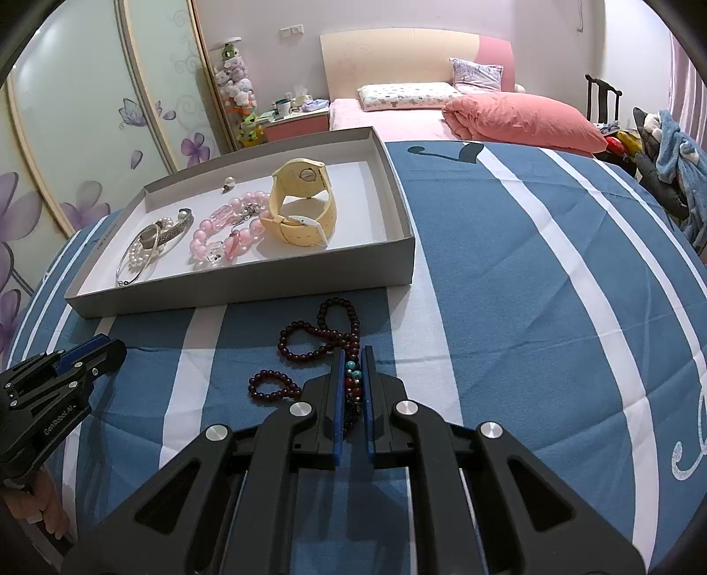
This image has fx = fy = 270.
Guess how far the surface at (164, 324) is from the lens. Use a full sentence. -> The distance from the camera to the surface at (164, 324) is 16 cm.
What's the camera's distance to the surface at (436, 132)? Use a full sentence. -> Relative to the camera, the surface at (436, 132) sits at a depth of 110 cm.
What's the distance to the surface at (556, 258) from the camera position? Use a full sentence. -> The surface at (556, 258) appears at a camera distance of 16 cm.
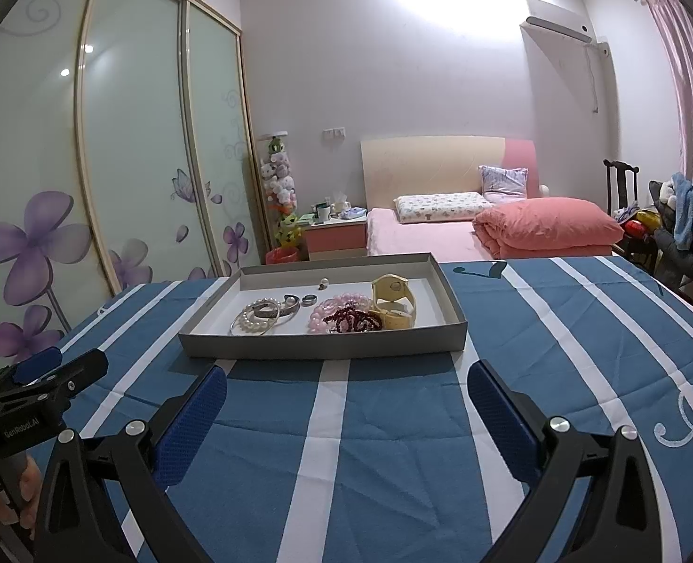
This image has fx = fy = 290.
Guess how far the surface at (415, 165) is from the lens. Use a full sentence. -> The distance from the camera to the surface at (415, 165) is 207 cm.
What's the camera's distance to the surface at (511, 161)? Use a full sentence. -> Relative to the camera, the surface at (511, 161) sits at a depth of 194 cm.
What's the distance to the surface at (444, 167) from the camera position? Use a full sentence. -> The surface at (444, 167) appears at a camera distance of 205 cm.
